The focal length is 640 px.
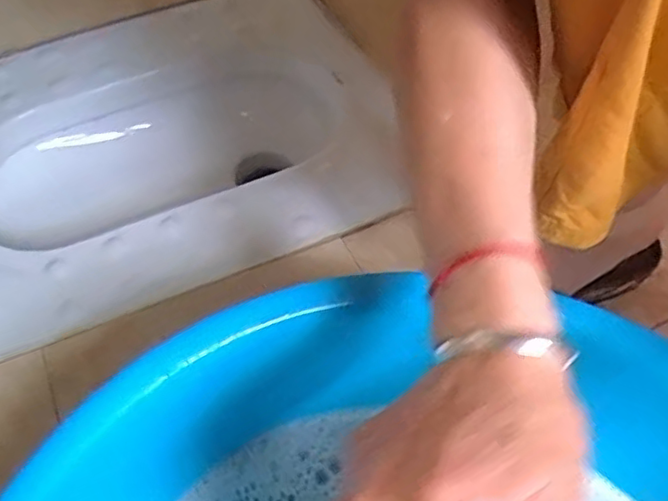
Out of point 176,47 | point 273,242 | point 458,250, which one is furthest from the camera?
point 176,47

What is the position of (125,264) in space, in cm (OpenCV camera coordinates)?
(-20.5, 1.4, 61.1)

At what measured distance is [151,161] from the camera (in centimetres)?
81.6

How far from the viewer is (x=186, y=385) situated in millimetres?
378

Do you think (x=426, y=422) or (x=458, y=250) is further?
(x=458, y=250)

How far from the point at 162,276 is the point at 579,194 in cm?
38.6

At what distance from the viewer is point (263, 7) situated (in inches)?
32.85

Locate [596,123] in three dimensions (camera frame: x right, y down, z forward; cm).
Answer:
(11.9, -5.8, 30.4)

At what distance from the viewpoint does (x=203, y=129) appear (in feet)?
2.735

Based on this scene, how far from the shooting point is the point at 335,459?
45.3 cm

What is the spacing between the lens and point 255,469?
0.443 meters

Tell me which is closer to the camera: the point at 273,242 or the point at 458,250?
the point at 458,250

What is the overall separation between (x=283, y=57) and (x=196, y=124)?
0.480 ft

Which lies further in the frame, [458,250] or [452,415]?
[458,250]

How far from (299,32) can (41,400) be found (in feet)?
1.839

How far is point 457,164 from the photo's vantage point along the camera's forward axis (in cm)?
30.2

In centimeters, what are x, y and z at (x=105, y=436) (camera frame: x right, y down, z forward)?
(-12.9, 10.5, 35.1)

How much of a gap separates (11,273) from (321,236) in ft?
1.001

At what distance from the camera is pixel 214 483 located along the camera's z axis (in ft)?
1.429

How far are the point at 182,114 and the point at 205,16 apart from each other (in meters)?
0.129

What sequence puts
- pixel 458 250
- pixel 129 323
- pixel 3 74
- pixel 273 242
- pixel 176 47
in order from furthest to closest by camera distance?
pixel 176 47
pixel 3 74
pixel 273 242
pixel 129 323
pixel 458 250

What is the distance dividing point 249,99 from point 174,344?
1.775 ft

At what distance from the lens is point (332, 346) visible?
420 mm
